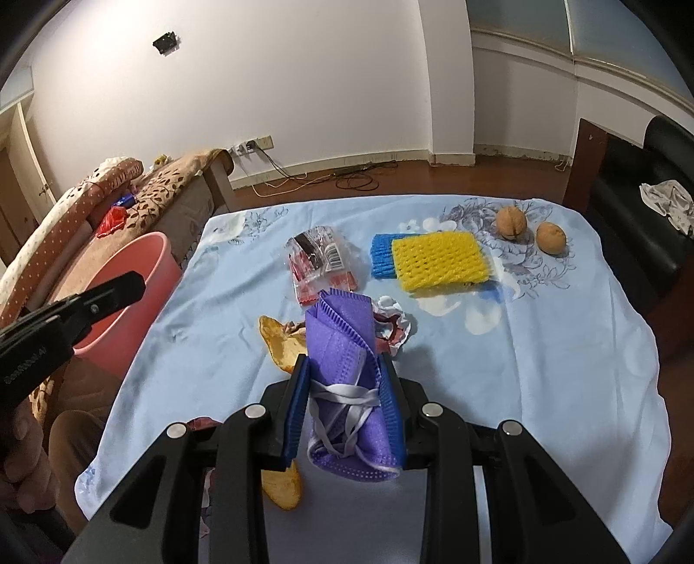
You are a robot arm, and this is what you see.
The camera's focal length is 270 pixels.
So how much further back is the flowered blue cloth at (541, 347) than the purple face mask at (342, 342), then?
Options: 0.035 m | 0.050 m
0.050 m
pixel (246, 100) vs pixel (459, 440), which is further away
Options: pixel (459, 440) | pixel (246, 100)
pixel (246, 100)
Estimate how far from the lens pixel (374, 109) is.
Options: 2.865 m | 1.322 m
1.322 m
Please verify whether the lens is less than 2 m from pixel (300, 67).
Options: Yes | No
Yes
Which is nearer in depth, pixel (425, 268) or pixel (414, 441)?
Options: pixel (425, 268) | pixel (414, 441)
pixel (414, 441)
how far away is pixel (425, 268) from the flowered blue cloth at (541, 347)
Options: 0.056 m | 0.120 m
0.120 m
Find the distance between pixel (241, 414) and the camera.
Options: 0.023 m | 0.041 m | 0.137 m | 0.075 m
0.075 m
